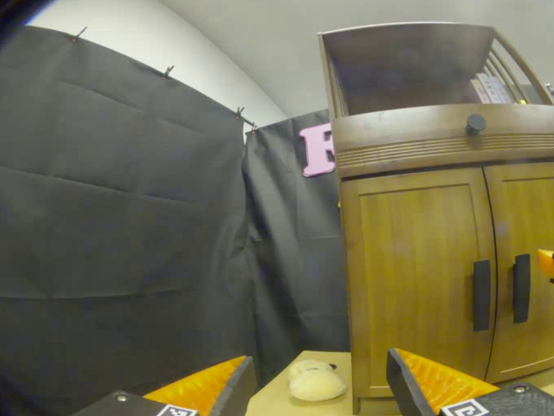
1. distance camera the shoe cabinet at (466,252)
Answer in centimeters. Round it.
26 cm.
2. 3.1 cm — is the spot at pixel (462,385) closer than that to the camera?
No.
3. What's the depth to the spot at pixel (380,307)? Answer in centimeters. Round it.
30 cm.
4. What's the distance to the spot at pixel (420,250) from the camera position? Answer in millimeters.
291 mm.
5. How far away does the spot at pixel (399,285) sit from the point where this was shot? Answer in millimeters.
294 mm.
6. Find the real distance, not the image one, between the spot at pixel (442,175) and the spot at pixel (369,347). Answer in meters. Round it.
0.29 m.
